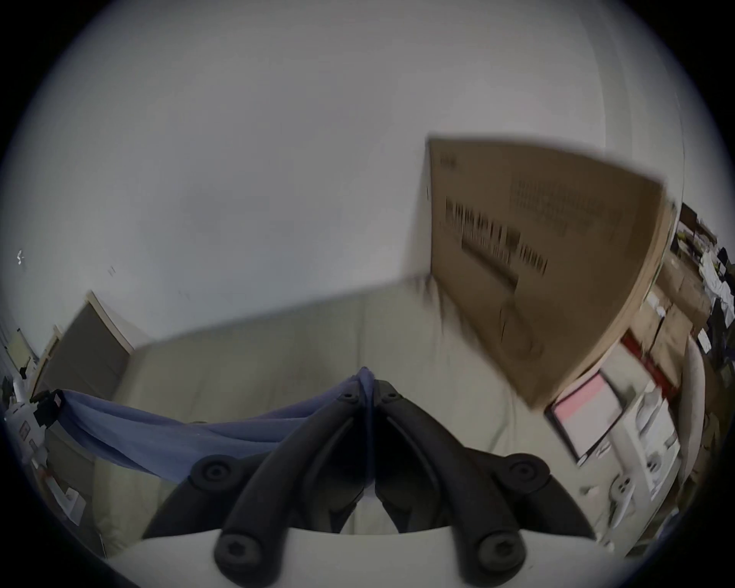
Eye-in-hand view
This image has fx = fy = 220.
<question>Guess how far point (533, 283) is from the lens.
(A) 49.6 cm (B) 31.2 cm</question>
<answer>B</answer>
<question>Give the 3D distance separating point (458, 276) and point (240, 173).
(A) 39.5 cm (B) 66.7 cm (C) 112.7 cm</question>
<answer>B</answer>
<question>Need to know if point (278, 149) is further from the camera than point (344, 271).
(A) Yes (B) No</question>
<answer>B</answer>
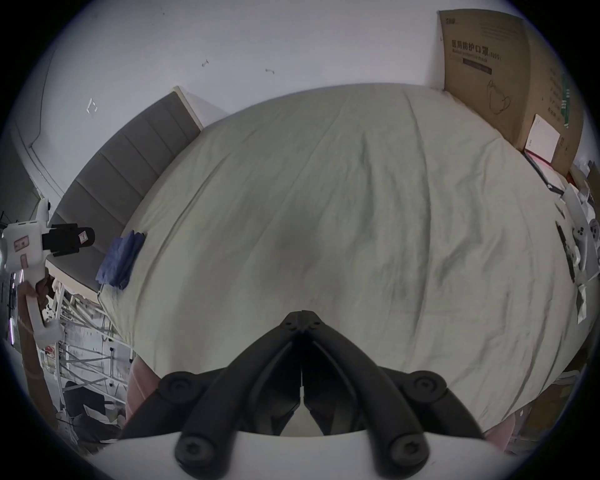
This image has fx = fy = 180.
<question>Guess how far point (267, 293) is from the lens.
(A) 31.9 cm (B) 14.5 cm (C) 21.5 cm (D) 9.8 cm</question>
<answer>C</answer>
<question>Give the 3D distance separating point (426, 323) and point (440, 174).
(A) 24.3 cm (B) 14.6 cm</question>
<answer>A</answer>
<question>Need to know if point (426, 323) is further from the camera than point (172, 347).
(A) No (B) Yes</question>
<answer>A</answer>
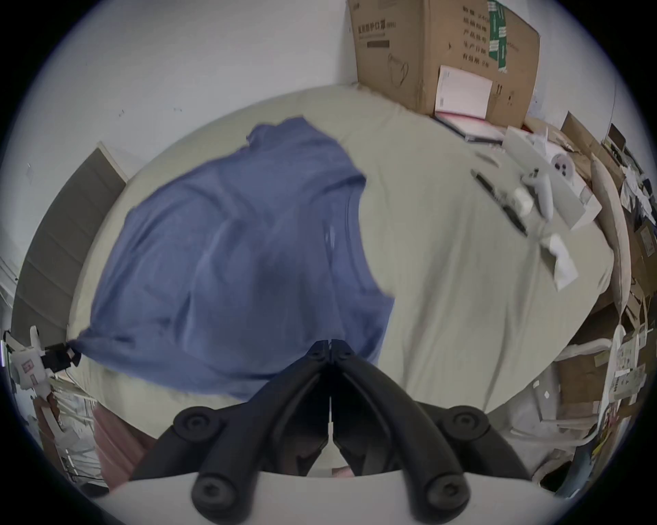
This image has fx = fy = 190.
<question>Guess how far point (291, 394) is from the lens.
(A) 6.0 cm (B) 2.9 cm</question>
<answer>A</answer>
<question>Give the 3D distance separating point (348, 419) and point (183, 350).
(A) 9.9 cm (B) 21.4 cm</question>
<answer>B</answer>
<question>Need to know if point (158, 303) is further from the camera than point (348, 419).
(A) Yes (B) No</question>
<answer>A</answer>
